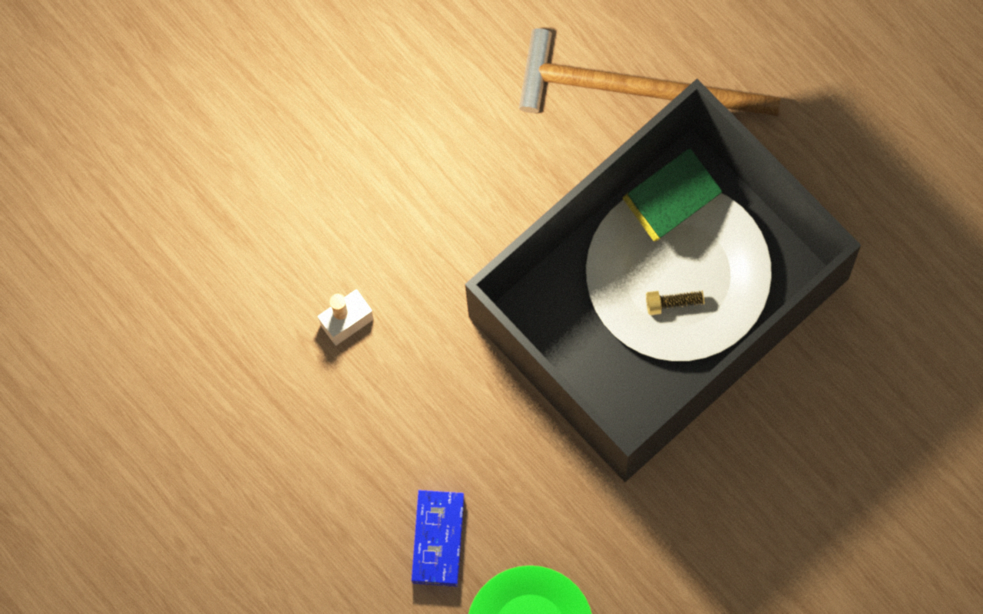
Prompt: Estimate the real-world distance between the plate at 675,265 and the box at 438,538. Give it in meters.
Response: Roughly 0.48m in a straight line.

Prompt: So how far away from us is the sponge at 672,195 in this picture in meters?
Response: Maybe 4.06m.

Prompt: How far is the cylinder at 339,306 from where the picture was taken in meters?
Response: The camera is 3.99m from the cylinder at 339,306.

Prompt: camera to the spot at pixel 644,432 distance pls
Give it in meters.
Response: Estimated at 3.88m.

